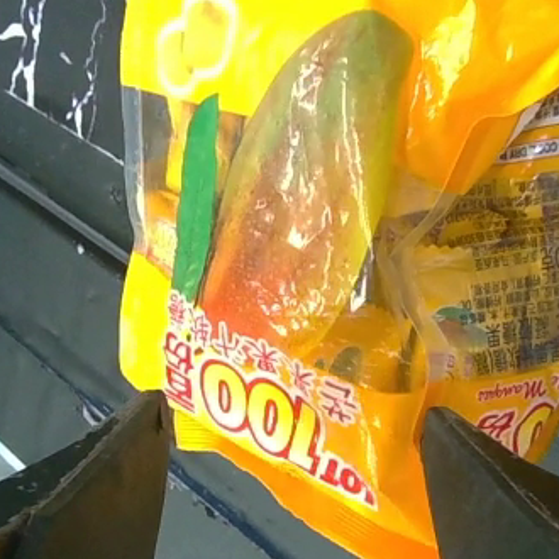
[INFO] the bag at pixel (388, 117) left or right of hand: right
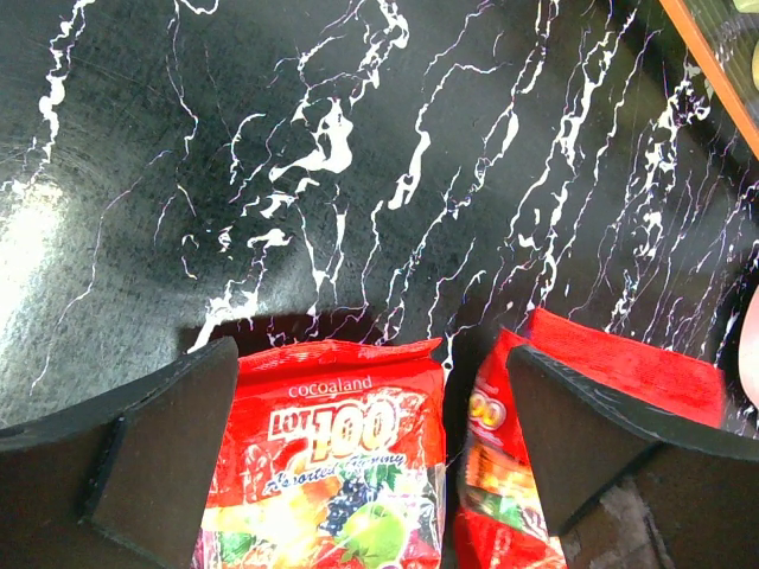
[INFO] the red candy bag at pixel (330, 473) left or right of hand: left
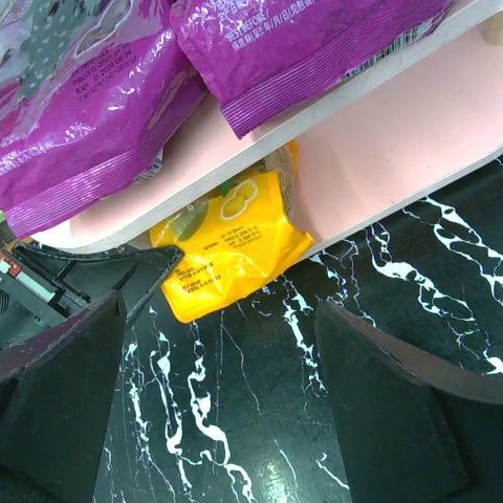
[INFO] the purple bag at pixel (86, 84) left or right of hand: left
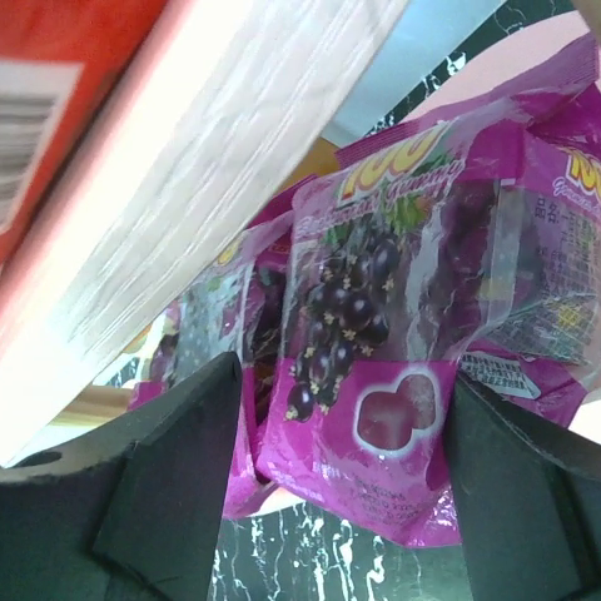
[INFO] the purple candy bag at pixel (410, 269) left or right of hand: right
